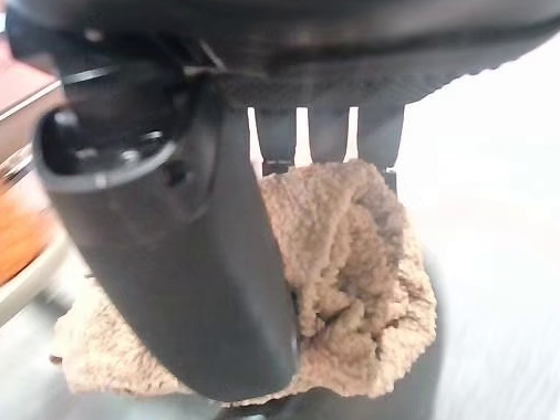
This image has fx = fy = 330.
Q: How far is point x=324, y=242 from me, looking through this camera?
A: 8.7 centimeters
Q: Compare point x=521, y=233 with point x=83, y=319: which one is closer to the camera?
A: point x=83, y=319
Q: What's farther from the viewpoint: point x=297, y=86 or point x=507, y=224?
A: point x=507, y=224
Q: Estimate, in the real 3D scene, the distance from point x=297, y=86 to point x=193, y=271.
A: 4.1 centimeters
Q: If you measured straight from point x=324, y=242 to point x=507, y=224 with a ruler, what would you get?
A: 16.1 centimeters
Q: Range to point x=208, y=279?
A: 6.8 centimeters
